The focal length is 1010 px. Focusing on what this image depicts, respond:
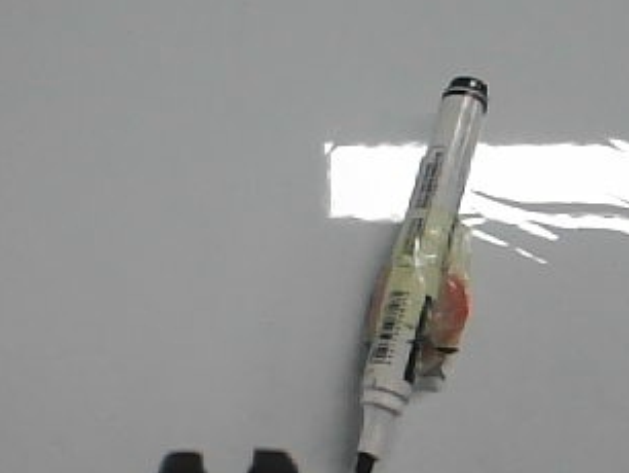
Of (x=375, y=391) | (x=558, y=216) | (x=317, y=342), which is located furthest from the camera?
(x=558, y=216)

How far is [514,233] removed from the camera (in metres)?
0.349

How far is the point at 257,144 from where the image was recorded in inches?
14.02

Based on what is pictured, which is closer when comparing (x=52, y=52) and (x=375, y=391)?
(x=375, y=391)

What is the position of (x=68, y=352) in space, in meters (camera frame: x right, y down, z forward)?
(-0.079, 0.037, 0.319)

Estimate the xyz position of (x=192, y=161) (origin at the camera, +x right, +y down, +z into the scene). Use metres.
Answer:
(-0.043, -0.026, 0.352)

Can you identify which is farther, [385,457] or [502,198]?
[502,198]

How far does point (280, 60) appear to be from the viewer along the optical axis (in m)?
0.371

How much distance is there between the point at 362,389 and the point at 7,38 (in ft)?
0.610

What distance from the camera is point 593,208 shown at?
355 millimetres

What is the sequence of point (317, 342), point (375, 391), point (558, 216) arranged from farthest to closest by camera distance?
point (558, 216) → point (317, 342) → point (375, 391)

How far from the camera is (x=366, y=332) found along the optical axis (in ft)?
1.058

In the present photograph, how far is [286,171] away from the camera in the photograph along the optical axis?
0.352 meters

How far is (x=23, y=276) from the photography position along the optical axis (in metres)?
0.329

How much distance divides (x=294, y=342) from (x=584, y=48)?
6.17 inches

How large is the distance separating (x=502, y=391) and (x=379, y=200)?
0.247 feet

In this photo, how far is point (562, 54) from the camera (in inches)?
14.97

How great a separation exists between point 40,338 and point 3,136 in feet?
0.253

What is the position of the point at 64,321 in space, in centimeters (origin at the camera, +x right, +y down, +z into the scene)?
(-8.1, 2.8, 32.3)

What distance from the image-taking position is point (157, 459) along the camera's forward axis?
30.8 cm

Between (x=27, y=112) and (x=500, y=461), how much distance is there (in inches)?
7.82

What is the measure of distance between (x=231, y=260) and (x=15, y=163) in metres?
0.084
